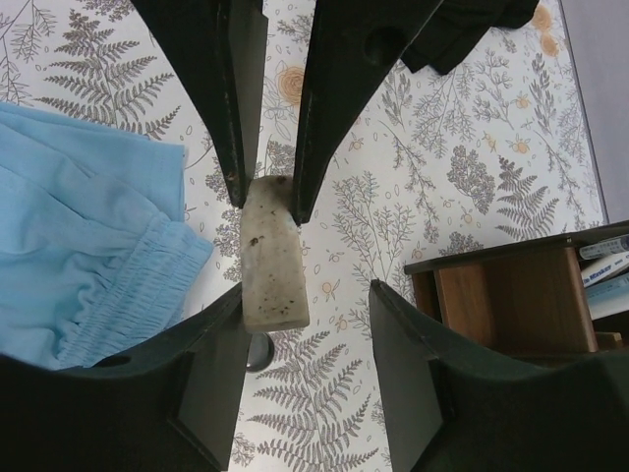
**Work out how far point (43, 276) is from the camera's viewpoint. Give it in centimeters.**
Around 24.1 centimeters.

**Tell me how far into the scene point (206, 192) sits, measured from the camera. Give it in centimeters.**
Around 31.1 centimeters.

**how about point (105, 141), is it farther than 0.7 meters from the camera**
No.

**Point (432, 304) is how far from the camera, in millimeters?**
Around 345 millimeters.

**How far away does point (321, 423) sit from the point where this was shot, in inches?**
Around 12.0 inches.

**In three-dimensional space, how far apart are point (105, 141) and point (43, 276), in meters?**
Around 0.105 meters.

